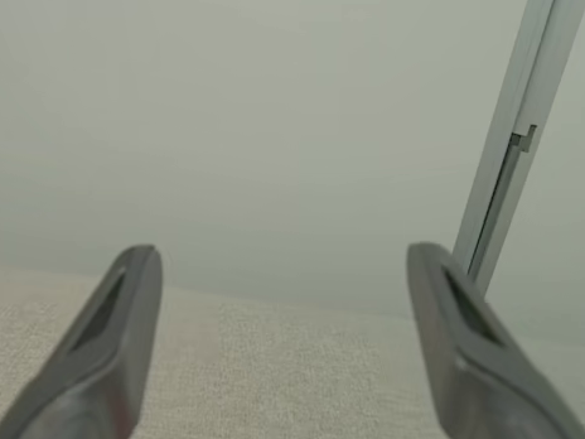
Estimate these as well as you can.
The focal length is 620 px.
<question>Tell me the distance from the camera to the spot at (266, 133). Use cm.</question>
<answer>70.1 cm</answer>
<question>Based on this photo, what's the distance between the spot at (266, 133) and the spot at (207, 255)? Use cm.</question>
<answer>16.7 cm</answer>
<question>Checking: how far is the spot at (250, 222) from my camera right now? Use cm.</question>
<answer>74.2 cm</answer>
<question>The spot at (310, 125) is how far from the spot at (141, 211)? Use cm.</question>
<answer>21.9 cm</answer>
